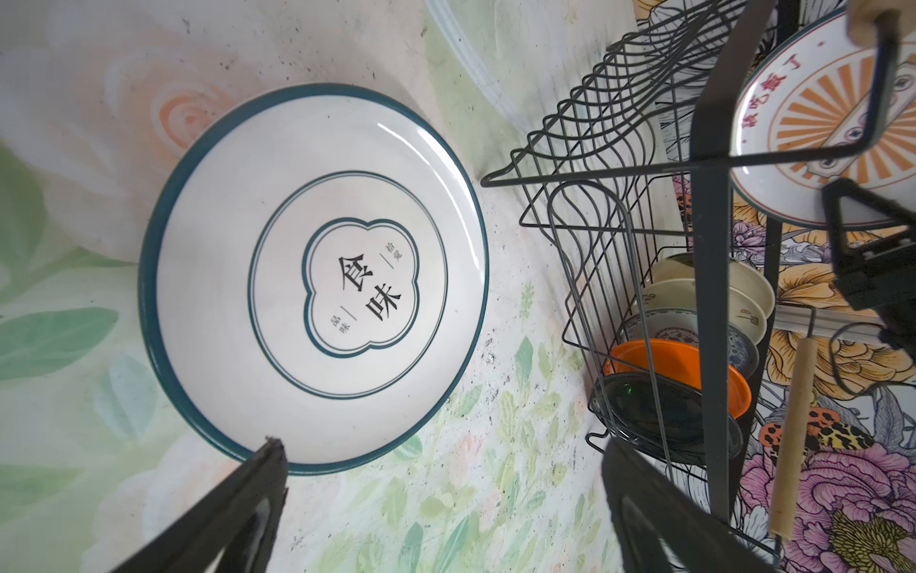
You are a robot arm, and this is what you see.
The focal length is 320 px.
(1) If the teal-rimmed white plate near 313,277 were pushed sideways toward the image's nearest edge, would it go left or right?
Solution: Left.
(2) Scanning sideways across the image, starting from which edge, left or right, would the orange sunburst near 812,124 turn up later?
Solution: Left.
